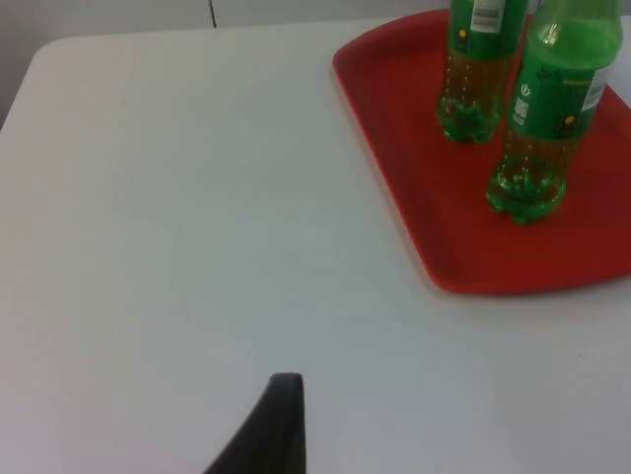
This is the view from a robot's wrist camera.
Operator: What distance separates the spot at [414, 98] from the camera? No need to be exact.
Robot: 64 cm
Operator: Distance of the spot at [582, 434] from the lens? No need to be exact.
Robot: 40 cm
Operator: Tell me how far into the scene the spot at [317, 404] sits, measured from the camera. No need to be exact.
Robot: 42 cm
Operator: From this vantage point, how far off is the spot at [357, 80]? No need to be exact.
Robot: 65 cm
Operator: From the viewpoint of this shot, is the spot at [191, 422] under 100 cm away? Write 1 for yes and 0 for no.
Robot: 1
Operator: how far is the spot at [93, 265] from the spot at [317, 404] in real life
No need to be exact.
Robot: 23 cm
